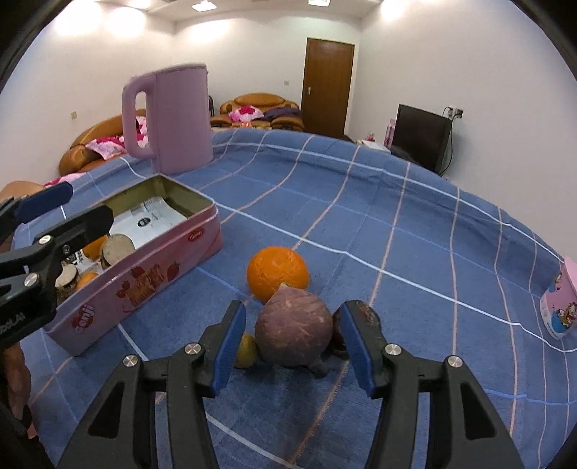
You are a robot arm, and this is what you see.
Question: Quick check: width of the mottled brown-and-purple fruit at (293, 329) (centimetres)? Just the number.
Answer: 4.1

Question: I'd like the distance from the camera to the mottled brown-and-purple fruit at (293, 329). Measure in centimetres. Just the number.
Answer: 10.6

